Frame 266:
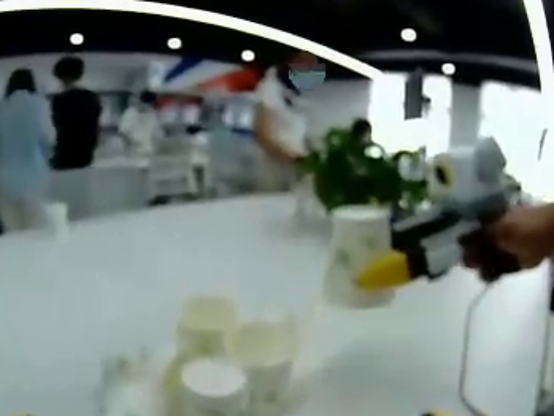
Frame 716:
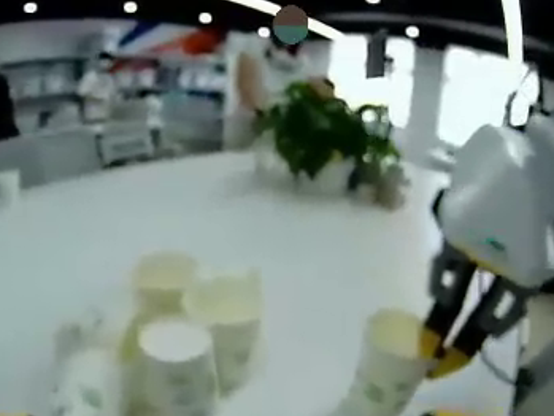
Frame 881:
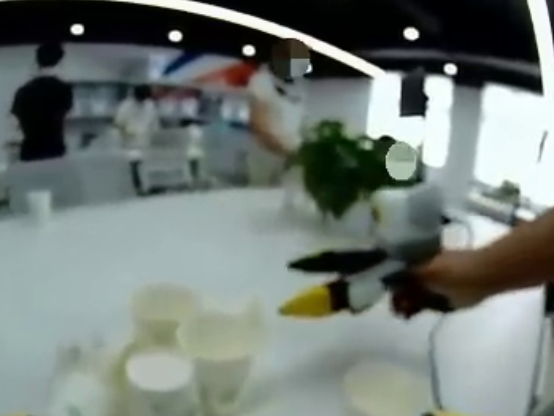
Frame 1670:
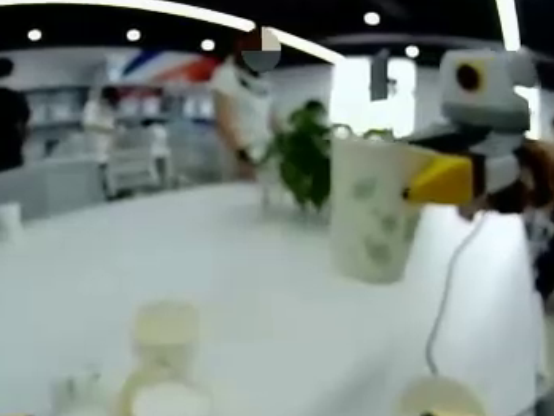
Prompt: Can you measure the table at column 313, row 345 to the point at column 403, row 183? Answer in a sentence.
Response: It's about 0.28 m.

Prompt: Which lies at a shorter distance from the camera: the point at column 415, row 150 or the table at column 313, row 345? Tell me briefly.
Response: Closer: the point at column 415, row 150

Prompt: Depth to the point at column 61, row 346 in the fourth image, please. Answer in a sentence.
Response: The camera is 0.32 m from the point at column 61, row 346 in the fourth image.

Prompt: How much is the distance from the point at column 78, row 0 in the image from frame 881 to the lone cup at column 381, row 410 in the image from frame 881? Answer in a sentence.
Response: The distance is about 5.64 m.

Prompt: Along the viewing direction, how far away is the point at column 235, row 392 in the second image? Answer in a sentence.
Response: That's 0.27 m.

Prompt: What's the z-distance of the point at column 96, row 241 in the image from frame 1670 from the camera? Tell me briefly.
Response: Roughly 0.68 m from the viewpoint.

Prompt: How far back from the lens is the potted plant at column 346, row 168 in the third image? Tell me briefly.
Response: 0.83 m from the camera.

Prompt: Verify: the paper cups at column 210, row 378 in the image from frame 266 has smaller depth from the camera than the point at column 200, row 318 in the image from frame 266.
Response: Yes.

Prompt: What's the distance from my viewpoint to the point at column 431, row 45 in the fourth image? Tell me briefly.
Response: 4.42 m from the camera.

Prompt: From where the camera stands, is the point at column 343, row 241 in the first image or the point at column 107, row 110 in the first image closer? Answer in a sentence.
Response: The point at column 343, row 241 in the first image is in front.

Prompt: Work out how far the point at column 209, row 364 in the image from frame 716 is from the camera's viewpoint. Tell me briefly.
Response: 0.23 m, roughly.

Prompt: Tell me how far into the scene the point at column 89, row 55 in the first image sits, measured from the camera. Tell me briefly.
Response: Roughly 4.25 m from the viewpoint.

